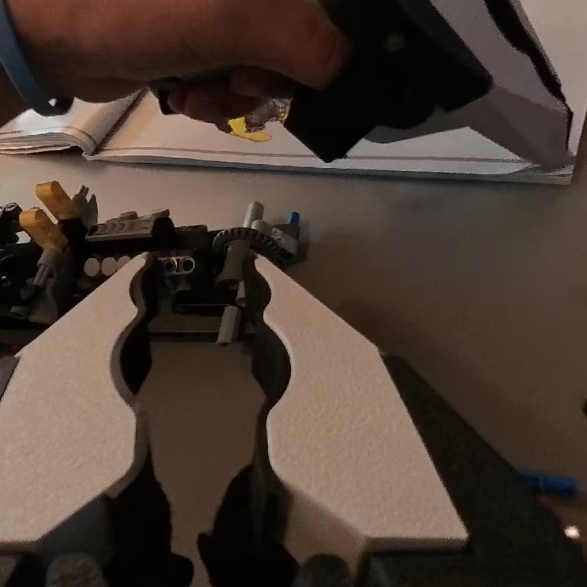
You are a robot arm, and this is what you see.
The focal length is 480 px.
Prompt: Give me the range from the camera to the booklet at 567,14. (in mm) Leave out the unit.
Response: 272

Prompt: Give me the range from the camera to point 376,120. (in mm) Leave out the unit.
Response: 172

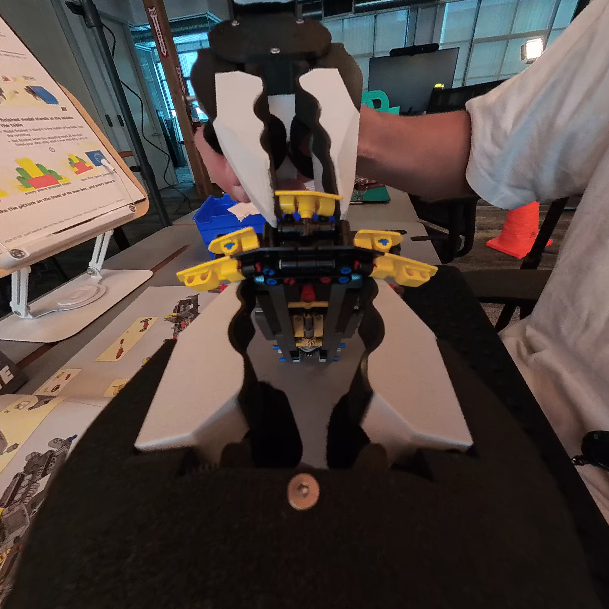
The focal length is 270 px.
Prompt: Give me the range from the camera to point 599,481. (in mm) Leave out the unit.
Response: 198

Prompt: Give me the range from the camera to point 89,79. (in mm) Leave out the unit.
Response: 3852

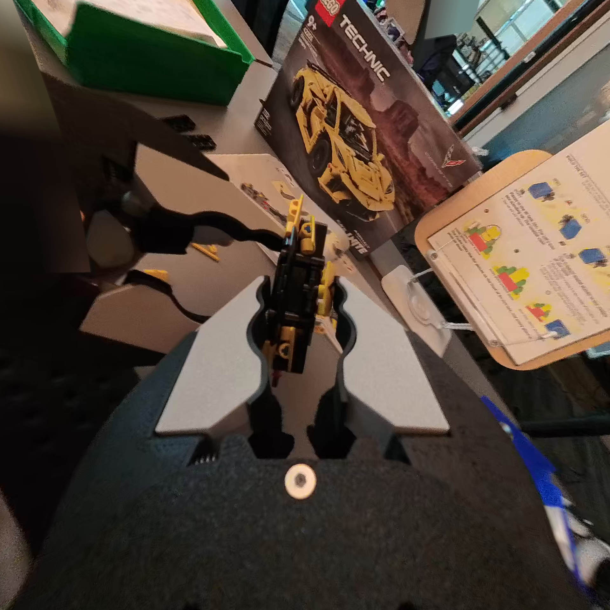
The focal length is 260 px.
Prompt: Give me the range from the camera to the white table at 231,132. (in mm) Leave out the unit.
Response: 511

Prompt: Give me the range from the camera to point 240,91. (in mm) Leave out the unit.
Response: 595

